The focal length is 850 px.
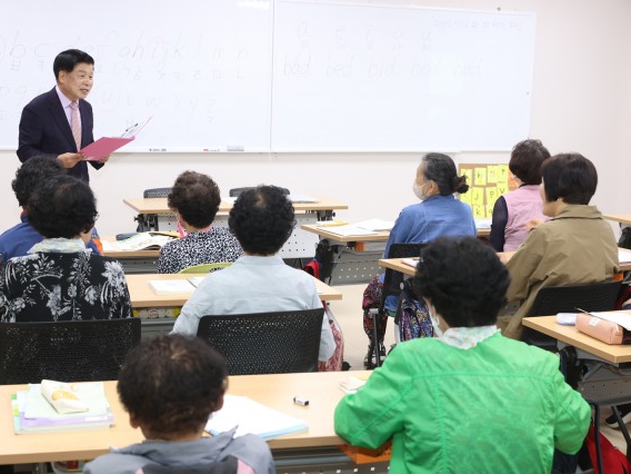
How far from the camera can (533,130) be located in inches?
346

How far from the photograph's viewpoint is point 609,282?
11.8 feet

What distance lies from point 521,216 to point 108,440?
316cm

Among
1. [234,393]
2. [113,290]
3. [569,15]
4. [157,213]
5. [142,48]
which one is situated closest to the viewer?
[234,393]

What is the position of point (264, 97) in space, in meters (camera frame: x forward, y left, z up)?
(7.55, 0.45, 1.24)

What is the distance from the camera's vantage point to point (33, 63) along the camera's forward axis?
6681mm

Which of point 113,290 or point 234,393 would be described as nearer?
point 234,393

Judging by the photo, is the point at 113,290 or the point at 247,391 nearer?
the point at 247,391

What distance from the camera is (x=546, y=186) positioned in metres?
3.73

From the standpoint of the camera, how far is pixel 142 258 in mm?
4583

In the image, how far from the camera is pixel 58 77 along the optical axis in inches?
190

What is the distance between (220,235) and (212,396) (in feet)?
6.96

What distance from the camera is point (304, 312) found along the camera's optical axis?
106 inches

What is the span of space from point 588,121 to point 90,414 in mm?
7976

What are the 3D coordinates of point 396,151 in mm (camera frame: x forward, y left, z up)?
(8166, -776, 819)

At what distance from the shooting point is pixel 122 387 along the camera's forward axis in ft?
4.96

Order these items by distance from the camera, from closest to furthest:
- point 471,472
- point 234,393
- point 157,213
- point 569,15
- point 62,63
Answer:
point 471,472 → point 234,393 → point 62,63 → point 157,213 → point 569,15

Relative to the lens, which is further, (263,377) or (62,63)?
(62,63)

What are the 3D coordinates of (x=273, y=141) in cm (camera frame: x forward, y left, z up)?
(765, 38, 86)

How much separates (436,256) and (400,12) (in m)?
6.39

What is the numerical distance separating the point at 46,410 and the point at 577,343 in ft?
5.80

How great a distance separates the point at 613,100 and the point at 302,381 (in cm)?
767

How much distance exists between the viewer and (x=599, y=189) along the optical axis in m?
9.26
